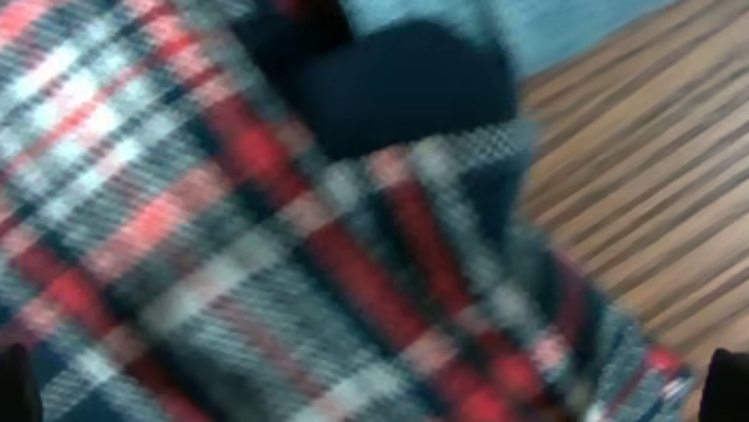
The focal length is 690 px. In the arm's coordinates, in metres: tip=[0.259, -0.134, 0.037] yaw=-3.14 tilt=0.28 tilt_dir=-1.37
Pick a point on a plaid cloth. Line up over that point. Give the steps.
Plaid cloth: at (320, 342)
Where the gripper would land: (388, 364)
Error right in the image ~ -0.010 m
Error up in the image ~ 0.003 m
Image right, in the arm's axes = (cos(yaw), sin(yaw)) = (cos(-3.14), sin(-3.14)) = (-1.000, -0.002)
Image up, in the arm's axes = (-sin(yaw), cos(yaw)) = (0.002, -1.000)
Move = error right * image right + error up * image up = -0.010 * (-1.000, -0.002) + 0.003 * (0.002, -1.000) = (0.010, -0.003) m
Goal = tip + move = (0.259, -0.134) + (0.010, -0.003) = (0.269, -0.137) m
Distance to move = sqrt(0.010**2 + (-0.003)**2) = 0.010 m
Already lined up (within 0.02 m)? 0.010 < 0.02, so yes
